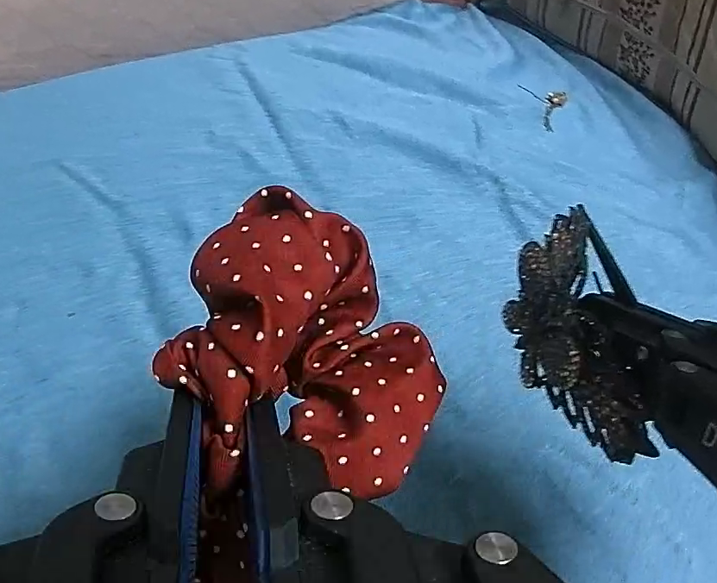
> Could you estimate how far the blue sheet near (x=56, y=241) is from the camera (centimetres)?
The camera is 32.3 centimetres from the blue sheet near (x=56, y=241).
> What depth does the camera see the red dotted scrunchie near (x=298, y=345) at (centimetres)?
The red dotted scrunchie near (x=298, y=345) sits about 12.0 centimetres away.
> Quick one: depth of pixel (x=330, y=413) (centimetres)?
I'd say 11.7 centimetres.
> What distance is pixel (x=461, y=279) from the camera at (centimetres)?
Looks like 35.1 centimetres.
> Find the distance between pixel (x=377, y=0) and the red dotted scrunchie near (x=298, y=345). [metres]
Looks like 0.642 metres.
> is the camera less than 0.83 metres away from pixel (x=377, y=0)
Yes
